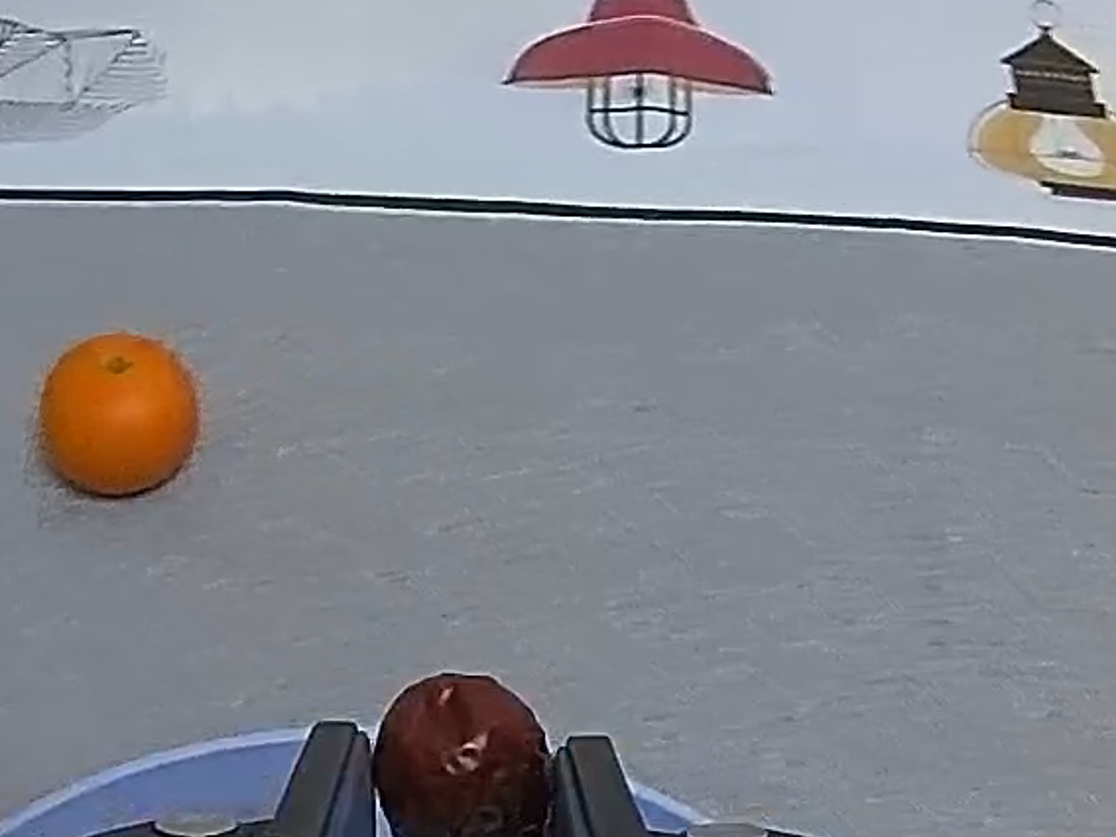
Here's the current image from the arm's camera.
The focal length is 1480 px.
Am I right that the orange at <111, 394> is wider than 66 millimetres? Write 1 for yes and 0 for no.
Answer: 0
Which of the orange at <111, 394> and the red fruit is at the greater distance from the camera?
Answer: orange
